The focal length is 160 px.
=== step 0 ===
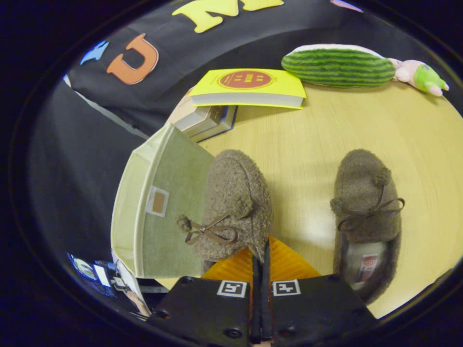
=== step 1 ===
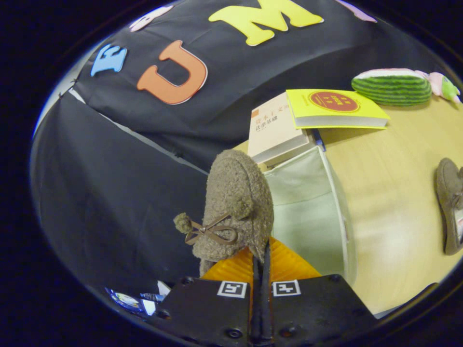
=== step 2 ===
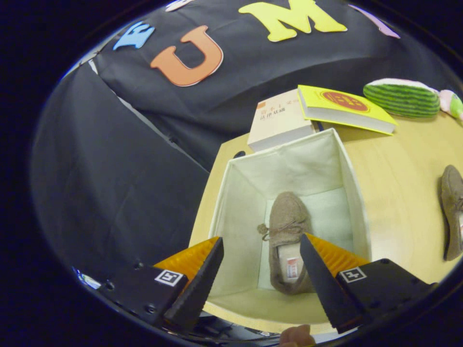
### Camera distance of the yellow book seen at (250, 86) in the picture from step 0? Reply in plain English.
It's about 304 mm away.

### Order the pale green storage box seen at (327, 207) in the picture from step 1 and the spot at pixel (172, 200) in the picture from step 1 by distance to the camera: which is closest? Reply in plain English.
Closer: the pale green storage box seen at (327, 207) in the picture from step 1

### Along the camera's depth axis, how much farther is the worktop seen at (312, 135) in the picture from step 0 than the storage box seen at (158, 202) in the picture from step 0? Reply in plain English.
Close to 68 mm.

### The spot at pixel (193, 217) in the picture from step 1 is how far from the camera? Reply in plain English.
867 mm from the camera.

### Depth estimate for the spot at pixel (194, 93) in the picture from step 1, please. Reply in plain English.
About 579 mm.

